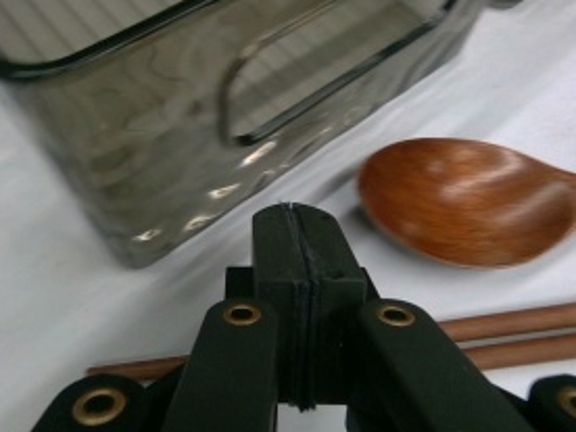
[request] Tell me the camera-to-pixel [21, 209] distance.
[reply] 5.2 inches.
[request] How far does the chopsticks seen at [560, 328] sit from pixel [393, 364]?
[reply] 3.7 inches.
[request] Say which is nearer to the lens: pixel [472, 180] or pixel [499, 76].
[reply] Pixel [472, 180].
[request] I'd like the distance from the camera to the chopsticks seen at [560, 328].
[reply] 5.2 inches.
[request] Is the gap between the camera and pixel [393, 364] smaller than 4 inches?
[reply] Yes.
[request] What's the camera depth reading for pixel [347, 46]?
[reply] 4.5 inches.
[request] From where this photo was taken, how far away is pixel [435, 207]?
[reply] 5.1 inches.
